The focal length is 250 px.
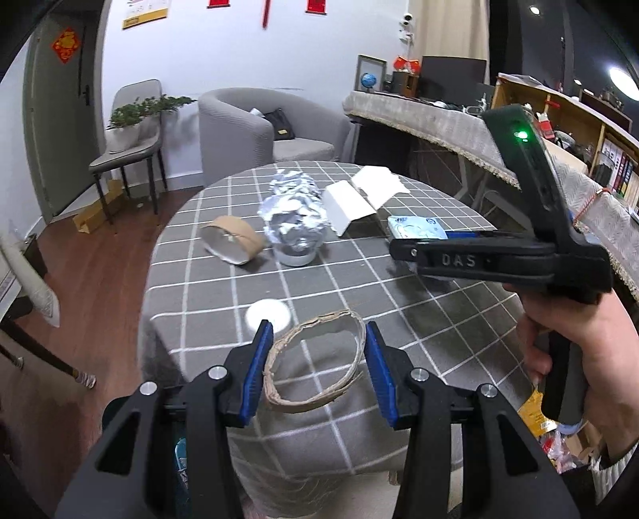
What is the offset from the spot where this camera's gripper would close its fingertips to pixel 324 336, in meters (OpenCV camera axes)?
(0.005, 0.014, 0.032)

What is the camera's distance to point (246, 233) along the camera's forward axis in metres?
0.192

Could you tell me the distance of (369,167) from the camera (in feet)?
0.916

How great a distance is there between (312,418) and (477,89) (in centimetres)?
154.9

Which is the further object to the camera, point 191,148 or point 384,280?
point 191,148

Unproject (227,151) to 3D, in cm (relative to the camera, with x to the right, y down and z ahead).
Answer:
(-38.3, -47.7, 91.2)

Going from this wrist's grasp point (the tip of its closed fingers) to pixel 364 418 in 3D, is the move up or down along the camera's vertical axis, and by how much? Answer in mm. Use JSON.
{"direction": "down", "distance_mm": 54}

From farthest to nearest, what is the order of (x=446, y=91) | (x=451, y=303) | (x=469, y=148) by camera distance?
(x=446, y=91)
(x=469, y=148)
(x=451, y=303)

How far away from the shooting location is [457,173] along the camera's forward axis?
1246 mm

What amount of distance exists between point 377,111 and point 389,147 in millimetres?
352

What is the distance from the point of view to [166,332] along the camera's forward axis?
146 mm

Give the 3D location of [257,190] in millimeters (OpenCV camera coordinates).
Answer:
(-84, -104, 327)

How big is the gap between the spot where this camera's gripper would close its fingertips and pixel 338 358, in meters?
0.036

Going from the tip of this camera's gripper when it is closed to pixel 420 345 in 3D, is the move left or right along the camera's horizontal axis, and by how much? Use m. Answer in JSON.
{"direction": "right", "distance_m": 0.076}

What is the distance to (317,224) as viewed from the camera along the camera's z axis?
0.197 meters

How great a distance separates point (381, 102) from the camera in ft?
3.875

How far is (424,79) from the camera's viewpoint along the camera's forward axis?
4.157 ft

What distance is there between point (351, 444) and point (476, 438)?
8.1cm

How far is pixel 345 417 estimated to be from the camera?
119mm

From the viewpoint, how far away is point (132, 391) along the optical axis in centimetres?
50.0

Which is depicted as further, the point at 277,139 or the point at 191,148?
the point at 191,148

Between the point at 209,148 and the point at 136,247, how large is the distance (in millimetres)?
602

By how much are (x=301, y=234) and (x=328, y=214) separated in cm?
9.8

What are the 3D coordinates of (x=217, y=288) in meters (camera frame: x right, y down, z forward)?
(-0.080, 0.019, 0.185)

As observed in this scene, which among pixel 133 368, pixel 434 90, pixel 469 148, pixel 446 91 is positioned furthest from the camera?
pixel 434 90

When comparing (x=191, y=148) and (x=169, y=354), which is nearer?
(x=169, y=354)

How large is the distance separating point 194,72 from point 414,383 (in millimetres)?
1734
